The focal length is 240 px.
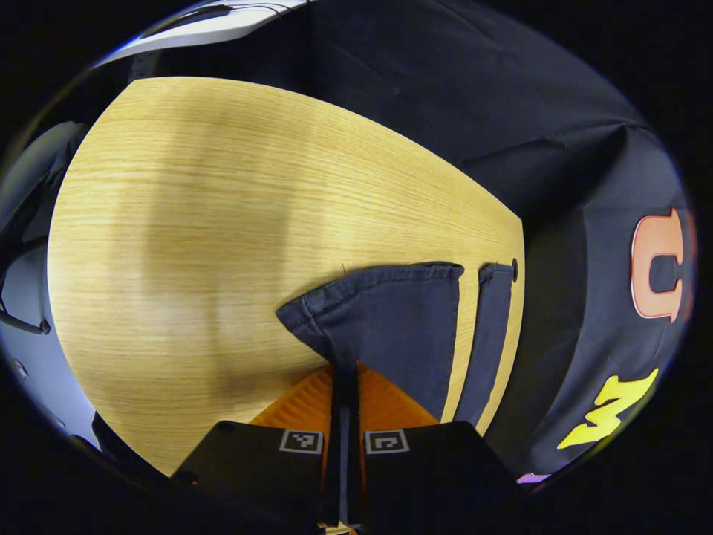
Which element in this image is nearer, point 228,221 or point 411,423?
point 411,423

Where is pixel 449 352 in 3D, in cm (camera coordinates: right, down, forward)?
(9.8, 10.0, 21.9)

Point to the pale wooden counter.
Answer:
(189, 223)

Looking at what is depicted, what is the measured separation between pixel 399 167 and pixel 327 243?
10.8 centimetres

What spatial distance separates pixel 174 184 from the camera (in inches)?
3.26

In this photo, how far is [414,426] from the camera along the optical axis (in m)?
0.07

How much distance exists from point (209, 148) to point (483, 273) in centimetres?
31.3

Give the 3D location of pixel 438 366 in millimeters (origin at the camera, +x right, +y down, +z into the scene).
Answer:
(82, 111, 207)

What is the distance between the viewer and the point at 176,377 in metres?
0.08

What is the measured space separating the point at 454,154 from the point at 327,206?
61.2 centimetres

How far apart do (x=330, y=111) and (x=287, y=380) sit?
209 millimetres

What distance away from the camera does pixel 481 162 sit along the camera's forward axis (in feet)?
1.74

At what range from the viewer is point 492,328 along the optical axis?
309 mm

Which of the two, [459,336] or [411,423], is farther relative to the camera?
[459,336]

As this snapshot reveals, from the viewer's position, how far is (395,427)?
7.3 cm

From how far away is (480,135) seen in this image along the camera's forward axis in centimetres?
45.6

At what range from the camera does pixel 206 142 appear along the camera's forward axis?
0.297 ft

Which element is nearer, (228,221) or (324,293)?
(228,221)
